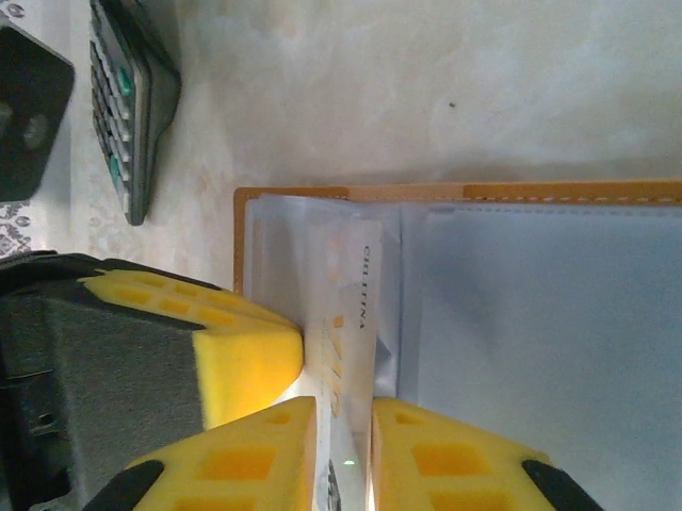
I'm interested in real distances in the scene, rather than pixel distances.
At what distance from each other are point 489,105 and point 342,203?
0.140 feet

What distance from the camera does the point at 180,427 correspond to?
0.106 m

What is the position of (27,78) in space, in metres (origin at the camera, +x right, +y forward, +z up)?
(-0.083, 0.109, 0.048)

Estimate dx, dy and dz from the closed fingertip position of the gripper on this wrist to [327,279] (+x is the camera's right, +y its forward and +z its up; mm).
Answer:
(-4, 15, 30)

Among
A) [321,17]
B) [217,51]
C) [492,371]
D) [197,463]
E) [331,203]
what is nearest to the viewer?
[197,463]

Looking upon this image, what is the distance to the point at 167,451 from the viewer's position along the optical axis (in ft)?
0.219

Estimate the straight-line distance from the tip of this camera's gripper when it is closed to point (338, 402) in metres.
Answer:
0.006

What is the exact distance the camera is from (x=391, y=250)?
0.335 feet

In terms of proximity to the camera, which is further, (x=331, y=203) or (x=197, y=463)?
(x=331, y=203)

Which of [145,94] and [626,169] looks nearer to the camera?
[626,169]

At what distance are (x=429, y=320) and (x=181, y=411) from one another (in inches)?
2.60

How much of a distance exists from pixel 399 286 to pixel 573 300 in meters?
0.040

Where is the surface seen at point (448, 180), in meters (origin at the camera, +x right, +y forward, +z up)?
(0.026, 0.103, 0.020)

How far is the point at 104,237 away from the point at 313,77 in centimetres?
31.1

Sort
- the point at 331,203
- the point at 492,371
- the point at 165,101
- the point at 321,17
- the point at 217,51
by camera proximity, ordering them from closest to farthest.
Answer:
the point at 492,371 → the point at 331,203 → the point at 321,17 → the point at 217,51 → the point at 165,101

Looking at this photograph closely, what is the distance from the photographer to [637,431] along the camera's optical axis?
69 millimetres

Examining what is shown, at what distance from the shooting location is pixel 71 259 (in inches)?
5.08

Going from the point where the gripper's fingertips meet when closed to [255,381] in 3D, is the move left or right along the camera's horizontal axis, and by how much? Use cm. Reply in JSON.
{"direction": "left", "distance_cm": 2.5}

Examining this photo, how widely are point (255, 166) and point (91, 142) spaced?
31.3cm

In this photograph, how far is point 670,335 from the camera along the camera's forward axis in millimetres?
67

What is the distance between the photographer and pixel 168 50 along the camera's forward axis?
23.6 cm

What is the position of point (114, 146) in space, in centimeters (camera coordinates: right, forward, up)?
(-14.1, 25.9, 7.1)

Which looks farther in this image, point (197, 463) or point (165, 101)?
point (165, 101)

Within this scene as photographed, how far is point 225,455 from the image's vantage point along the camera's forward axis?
2.72 inches

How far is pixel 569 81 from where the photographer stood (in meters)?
0.081

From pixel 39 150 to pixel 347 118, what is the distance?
0.307 feet

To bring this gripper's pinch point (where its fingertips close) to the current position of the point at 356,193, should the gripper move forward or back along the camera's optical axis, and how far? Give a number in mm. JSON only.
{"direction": "forward", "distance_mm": 33}
